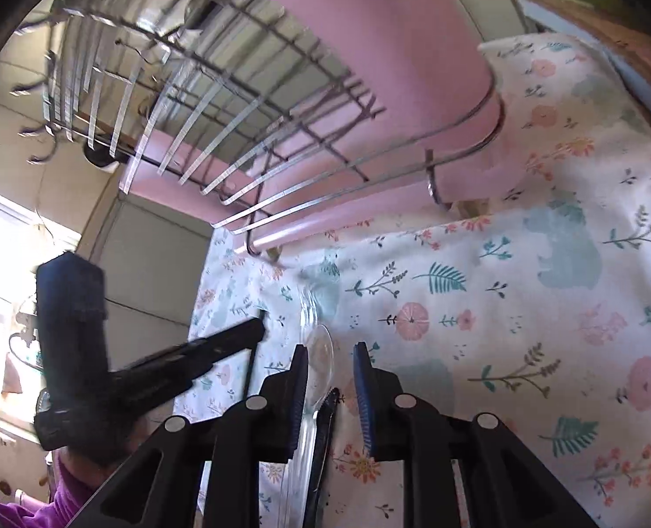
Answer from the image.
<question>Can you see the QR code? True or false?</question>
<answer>false</answer>
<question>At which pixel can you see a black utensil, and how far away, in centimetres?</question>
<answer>(321, 442), 14 cm</answer>
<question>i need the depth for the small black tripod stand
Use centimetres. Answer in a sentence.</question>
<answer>I can't see the small black tripod stand here.</answer>
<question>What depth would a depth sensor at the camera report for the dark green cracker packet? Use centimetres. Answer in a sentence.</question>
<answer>I can't see the dark green cracker packet here.</answer>
